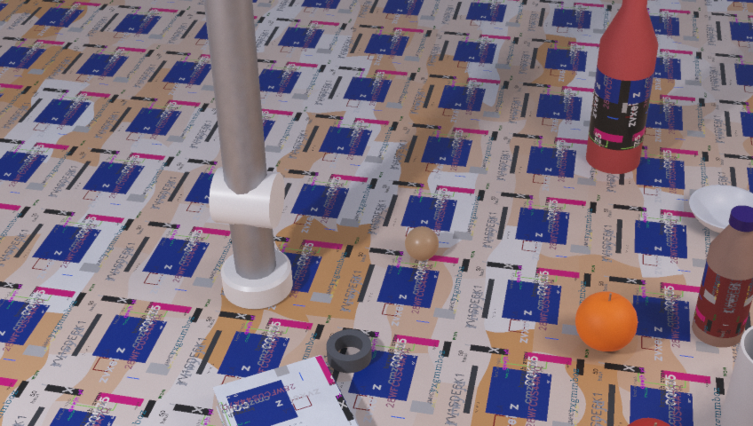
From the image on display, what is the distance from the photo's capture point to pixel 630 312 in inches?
45.65

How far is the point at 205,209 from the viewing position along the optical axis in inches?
55.84

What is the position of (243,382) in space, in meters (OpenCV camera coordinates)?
(-0.142, 0.182, 1.119)

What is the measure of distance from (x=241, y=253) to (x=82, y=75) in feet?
2.129

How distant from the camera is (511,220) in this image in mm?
1386

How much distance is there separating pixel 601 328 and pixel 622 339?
27 millimetres

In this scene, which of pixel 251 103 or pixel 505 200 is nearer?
pixel 251 103

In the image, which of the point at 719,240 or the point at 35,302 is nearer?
the point at 719,240

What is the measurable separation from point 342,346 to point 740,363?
43.2 cm

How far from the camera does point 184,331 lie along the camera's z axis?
4.033 ft

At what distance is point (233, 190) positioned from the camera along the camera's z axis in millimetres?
1172

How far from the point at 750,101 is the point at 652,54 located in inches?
13.15

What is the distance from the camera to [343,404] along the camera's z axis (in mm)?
1092

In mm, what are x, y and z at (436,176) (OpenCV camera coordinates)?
(84, -52, 1470)

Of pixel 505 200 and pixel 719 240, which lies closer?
pixel 719 240

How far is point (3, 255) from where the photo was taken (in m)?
1.349

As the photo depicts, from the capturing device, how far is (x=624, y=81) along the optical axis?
4.515 ft
